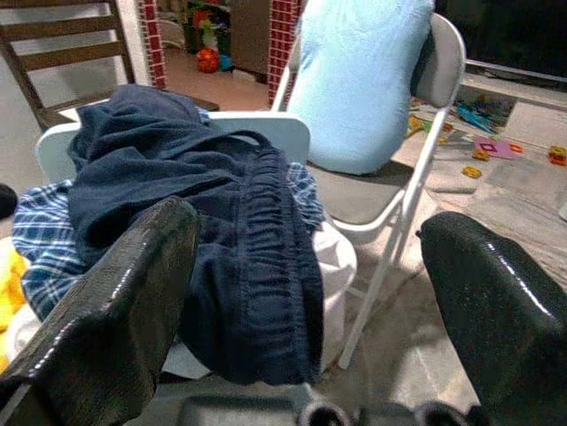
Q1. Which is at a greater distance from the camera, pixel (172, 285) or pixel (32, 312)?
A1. pixel (32, 312)

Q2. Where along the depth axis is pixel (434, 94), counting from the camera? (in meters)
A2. 0.806 m

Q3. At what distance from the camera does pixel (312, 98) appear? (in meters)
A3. 0.858 m

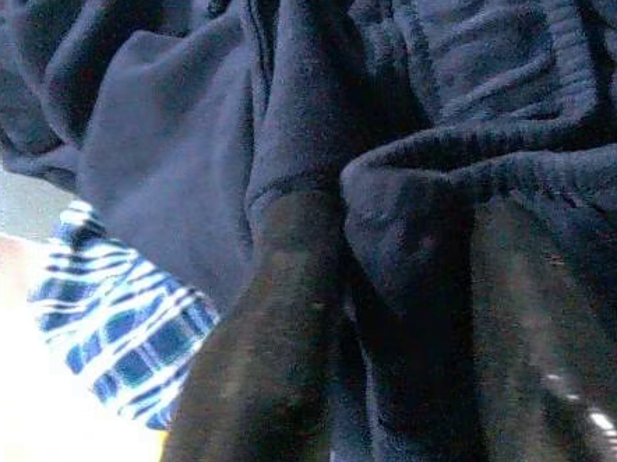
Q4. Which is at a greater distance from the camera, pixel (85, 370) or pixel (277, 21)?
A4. pixel (85, 370)

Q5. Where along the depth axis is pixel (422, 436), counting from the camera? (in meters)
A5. 0.096 m

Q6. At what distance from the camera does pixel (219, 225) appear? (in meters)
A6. 0.168 m

